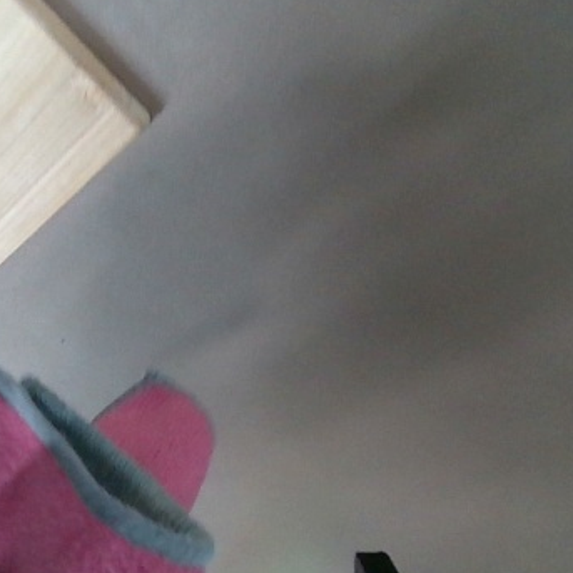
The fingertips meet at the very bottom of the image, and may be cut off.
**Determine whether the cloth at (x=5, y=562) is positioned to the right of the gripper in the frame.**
no

